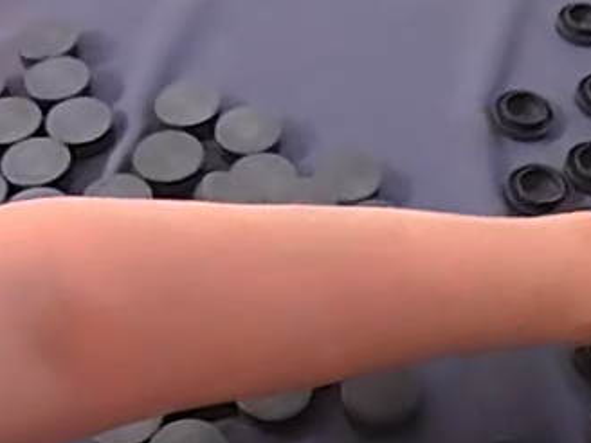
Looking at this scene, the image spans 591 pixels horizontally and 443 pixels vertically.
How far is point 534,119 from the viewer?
53.6cm

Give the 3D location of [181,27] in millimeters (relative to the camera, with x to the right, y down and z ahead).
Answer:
(-65, -110, 586)

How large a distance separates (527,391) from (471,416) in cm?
2.8

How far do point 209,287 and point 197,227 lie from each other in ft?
0.066

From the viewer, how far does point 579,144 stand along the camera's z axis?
529 mm

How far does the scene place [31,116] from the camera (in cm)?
52.9

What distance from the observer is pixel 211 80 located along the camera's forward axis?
22.03 inches

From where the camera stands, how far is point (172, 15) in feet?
1.956

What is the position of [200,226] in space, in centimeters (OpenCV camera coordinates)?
(-3.1, 0.2, 33.5)

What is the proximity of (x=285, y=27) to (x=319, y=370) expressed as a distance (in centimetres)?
28.8

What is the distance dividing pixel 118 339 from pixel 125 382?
16 mm

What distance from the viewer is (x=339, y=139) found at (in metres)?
0.550

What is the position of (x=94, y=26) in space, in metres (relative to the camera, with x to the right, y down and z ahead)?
(-0.115, -0.112, 0.594)

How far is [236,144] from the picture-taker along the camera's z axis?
1.709ft

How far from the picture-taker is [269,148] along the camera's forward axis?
514 mm

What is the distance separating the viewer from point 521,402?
16.87 inches
